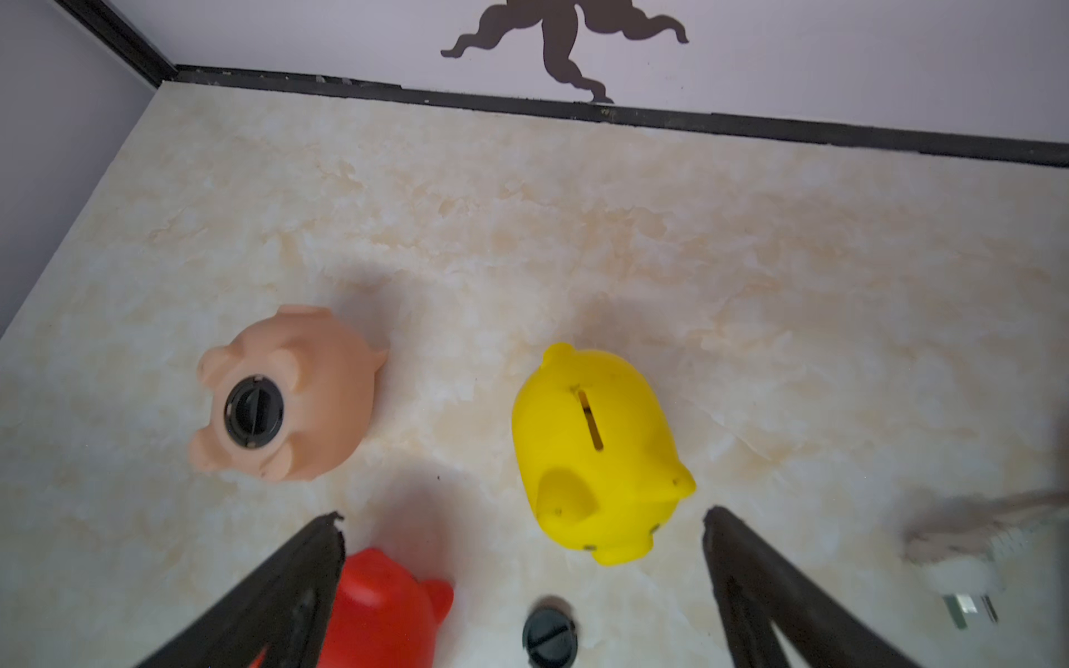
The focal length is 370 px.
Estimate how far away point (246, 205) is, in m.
0.426
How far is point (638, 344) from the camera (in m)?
0.315
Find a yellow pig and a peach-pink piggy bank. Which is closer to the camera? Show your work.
Yellow pig: at (607, 479), depth ~ 19.3 cm
Peach-pink piggy bank: at (291, 381), depth ~ 23.6 cm
Compare the depths: 19.3 < 23.6
Closer: yellow pig
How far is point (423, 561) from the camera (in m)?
0.289
